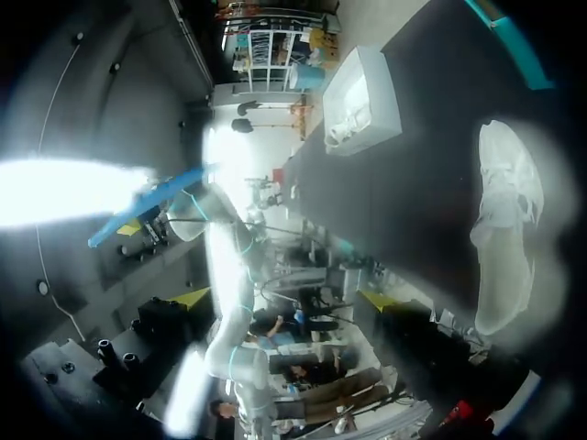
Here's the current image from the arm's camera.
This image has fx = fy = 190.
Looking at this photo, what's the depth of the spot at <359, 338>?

It's roughly 2.026 meters from the lens.

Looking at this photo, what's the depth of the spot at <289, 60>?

It's roughly 2.936 meters from the lens.

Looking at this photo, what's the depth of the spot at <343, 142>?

It's roughly 0.591 meters from the lens.

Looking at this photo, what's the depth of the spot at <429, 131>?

It's roughly 0.306 meters from the lens.

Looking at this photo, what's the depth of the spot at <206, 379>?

It's roughly 2.189 meters from the lens.

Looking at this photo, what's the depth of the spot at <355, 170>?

It's roughly 0.713 meters from the lens.

